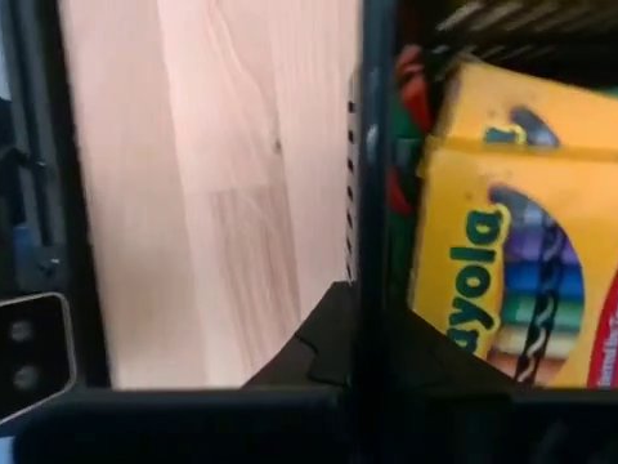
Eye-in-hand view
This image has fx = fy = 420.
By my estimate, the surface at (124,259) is 19.2 centimeters from the camera.
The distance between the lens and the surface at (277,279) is 17.8 centimeters.
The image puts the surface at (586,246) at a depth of 8.3 centimeters.
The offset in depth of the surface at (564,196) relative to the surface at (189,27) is -9.8 centimeters.
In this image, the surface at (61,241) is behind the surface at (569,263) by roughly 10.9 centimeters.
